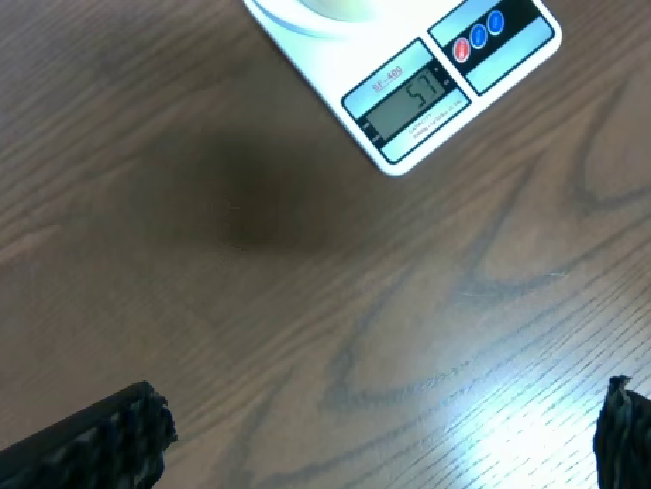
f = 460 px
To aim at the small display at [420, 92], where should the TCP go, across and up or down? 2.3 cm to the right, 3.6 cm up
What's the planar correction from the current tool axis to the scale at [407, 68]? 1.5 cm to the right, 5.0 cm up
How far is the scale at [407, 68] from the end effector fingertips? 25.5 cm
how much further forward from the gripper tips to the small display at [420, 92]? 24.3 cm
